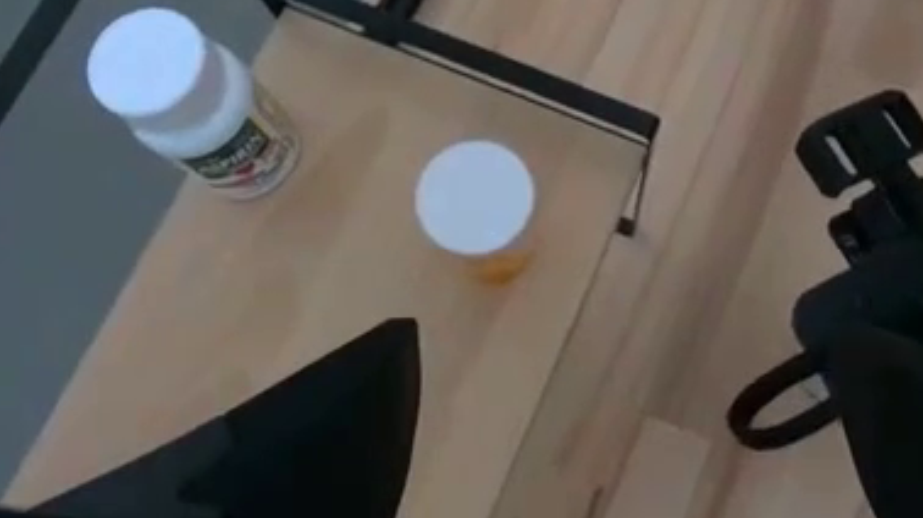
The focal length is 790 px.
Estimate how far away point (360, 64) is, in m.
0.386
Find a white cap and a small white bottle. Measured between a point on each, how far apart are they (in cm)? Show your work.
White cap: pixel (477, 182), depth ≈ 29.8 cm
Small white bottle: pixel (172, 84), depth ≈ 28.5 cm
Offset across the image ≈ 11.5 cm
Depth offset = 29.8 − 28.5 = 1.3 cm
Total distance = √(offset across the image² + depth offset²) = √(11.5² + 1.3²) = 11.6 cm
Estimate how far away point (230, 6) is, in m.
1.495
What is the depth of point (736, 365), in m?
0.488
